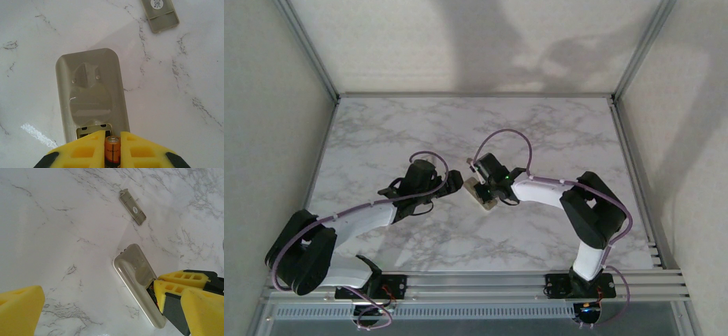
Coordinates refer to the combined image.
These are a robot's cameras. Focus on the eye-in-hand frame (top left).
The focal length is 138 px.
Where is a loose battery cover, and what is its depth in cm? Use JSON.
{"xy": [160, 12], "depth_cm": 11.7}
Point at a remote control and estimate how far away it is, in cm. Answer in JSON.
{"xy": [91, 91], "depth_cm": 9.5}
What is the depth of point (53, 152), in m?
0.063
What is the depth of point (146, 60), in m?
0.117
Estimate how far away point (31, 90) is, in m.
0.120
